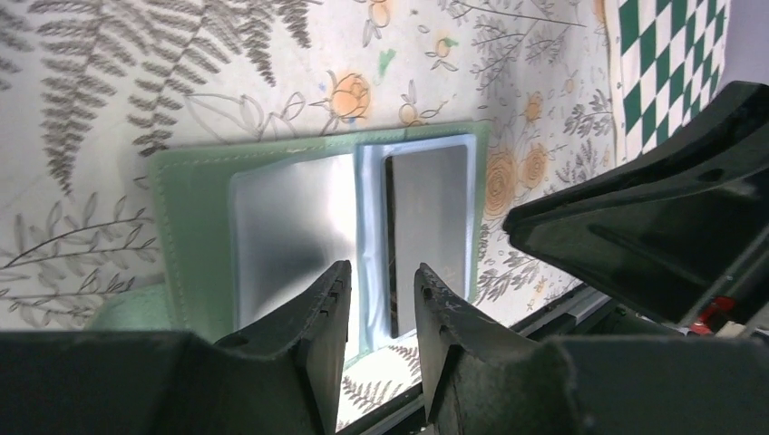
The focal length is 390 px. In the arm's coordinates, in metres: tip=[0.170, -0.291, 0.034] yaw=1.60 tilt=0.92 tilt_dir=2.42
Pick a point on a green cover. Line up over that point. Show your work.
Green cover: at (190, 172)
Where the gripper would land: (349, 257)
Offset right in the picture ≈ -0.057 m
Offset up in the picture ≈ 0.041 m
Picture right, in the arm's axes = (cos(yaw), sin(yaw)) = (cos(1.60), sin(1.60)) = (-0.029, 1.000)
Picture up, in the arm's axes = (-sin(yaw), cos(yaw)) = (-1.000, -0.029)
Move = offset right × picture right + offset up × picture up = -0.057 × (-0.029, 1.000) + 0.041 × (-1.000, -0.029) = (-0.039, -0.058) m
Goal = tip + move = (0.170, -0.291) + (-0.039, -0.058) = (0.131, -0.349) m
Length of the move = √((-0.039)² + (-0.058)²) = 0.070 m
Lined up to begin with (within 0.02 m)? 0.070 ≥ 0.02, so no
